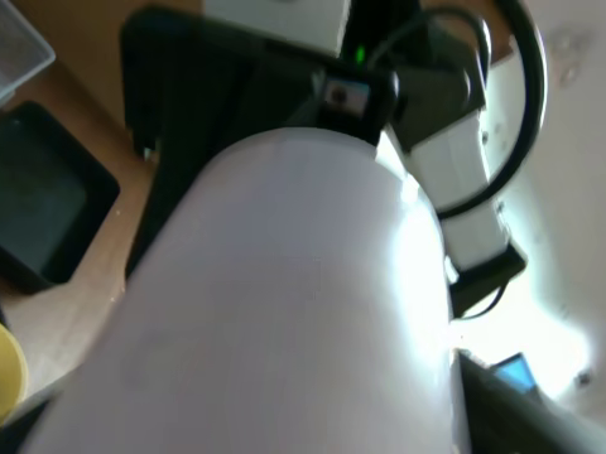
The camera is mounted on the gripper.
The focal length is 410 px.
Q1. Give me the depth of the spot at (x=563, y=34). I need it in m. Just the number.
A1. 2.095

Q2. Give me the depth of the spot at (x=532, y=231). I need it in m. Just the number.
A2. 2.630

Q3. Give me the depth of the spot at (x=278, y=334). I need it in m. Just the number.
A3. 0.069

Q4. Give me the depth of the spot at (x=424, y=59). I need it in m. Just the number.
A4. 0.222

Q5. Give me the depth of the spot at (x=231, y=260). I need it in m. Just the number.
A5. 0.079

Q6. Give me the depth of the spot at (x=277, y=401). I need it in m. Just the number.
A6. 0.061

